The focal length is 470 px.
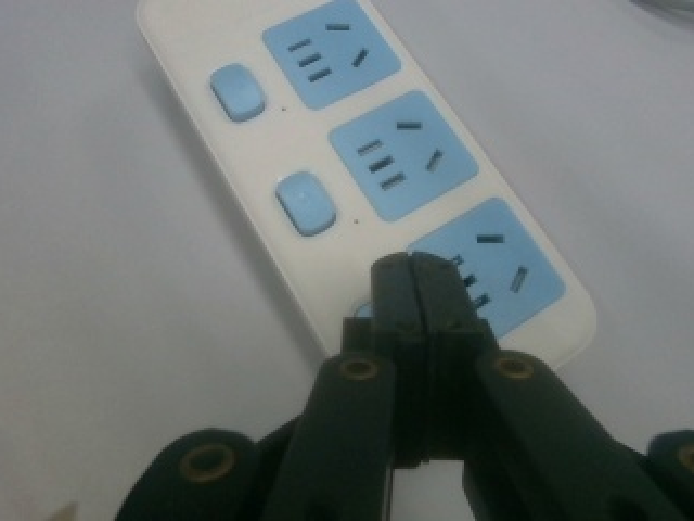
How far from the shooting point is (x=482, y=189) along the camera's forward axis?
137 mm

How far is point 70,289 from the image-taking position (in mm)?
156

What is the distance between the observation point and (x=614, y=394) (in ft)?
0.489

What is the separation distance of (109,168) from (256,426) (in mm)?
103

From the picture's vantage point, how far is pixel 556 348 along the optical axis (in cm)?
12.4

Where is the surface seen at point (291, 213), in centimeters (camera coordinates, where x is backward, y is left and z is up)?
(-13.2, 1.5, 1.3)

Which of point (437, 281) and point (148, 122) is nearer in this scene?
point (437, 281)

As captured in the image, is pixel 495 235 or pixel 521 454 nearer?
pixel 521 454

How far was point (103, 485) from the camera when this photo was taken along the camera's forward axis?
140 mm

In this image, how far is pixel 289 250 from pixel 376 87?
0.059 meters

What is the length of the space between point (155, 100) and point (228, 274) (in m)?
0.074

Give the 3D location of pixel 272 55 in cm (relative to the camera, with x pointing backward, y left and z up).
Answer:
(-14.9, 2.3, 6.4)

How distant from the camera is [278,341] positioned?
0.152m

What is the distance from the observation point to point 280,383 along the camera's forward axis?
14.9cm

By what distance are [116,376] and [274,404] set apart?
1.96 inches

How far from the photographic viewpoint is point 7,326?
6.00 inches

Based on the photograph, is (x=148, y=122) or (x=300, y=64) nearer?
(x=300, y=64)
